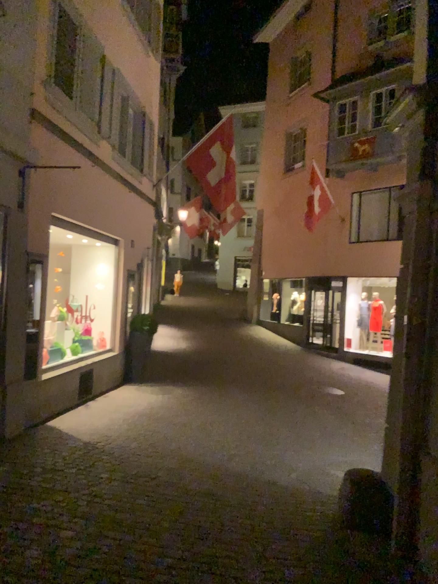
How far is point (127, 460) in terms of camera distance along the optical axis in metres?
4.85

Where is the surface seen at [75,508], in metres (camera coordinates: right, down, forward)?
(-1.07, 1.67, 3.67)

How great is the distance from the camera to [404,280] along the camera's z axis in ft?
11.9

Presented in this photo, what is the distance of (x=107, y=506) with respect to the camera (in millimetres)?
3783

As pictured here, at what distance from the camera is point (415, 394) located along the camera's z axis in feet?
11.1

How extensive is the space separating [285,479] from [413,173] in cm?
305

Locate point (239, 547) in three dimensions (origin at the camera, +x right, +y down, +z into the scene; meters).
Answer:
(0.15, 1.83, 3.41)

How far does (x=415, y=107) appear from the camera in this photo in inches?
149

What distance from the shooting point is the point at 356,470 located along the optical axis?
3961mm

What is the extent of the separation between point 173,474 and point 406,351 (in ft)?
8.20

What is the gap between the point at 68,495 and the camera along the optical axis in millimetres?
3887

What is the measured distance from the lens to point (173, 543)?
3.37 m

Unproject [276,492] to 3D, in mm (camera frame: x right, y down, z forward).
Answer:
(530, 1897, 4480)

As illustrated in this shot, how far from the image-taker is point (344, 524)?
3.72 meters
